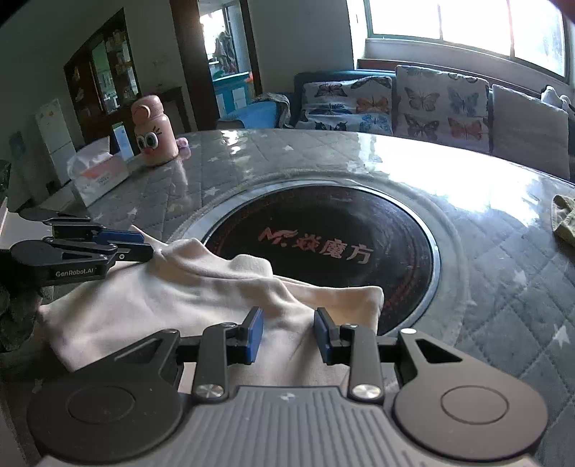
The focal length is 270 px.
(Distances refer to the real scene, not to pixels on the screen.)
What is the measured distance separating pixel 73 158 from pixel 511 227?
0.726 metres

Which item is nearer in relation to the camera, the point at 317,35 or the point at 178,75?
the point at 317,35

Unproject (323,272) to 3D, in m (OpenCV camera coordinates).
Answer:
(0.029, 0.022, 0.226)

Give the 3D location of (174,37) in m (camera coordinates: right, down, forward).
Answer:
(-1.127, -2.060, 1.801)

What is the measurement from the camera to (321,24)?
4.566ft

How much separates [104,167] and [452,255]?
599mm

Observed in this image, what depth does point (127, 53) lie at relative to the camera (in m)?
2.167

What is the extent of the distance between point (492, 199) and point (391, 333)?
0.256 metres

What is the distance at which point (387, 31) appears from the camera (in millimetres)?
1706

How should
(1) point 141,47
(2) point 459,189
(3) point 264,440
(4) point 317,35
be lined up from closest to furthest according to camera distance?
1. (3) point 264,440
2. (2) point 459,189
3. (4) point 317,35
4. (1) point 141,47

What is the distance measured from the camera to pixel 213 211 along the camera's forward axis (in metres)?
0.325

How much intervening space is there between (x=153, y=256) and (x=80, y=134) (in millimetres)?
4752

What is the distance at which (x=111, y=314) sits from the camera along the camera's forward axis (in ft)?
0.585

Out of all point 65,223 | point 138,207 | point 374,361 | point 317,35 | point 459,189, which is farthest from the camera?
point 317,35

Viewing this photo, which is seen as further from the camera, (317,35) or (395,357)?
(317,35)

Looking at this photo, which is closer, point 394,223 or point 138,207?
point 394,223

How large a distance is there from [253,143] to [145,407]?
20.66 inches

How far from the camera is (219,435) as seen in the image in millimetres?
41

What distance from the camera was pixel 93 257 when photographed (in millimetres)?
172

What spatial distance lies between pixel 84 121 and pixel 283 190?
186.92 inches

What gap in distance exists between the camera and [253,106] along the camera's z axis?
146.1 centimetres

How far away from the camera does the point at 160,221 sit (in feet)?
1.057

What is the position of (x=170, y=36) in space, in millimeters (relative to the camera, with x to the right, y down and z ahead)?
(-1176, -2089, 1795)
